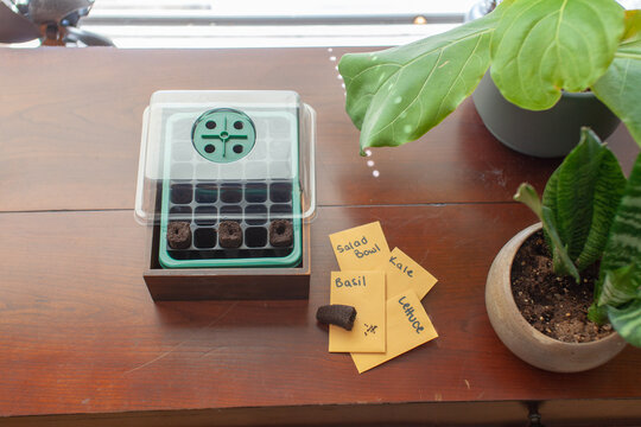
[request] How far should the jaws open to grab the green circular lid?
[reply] roughly 70 mm
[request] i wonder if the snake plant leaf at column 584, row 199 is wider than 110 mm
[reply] no
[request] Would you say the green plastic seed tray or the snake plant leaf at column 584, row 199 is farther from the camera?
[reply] the green plastic seed tray
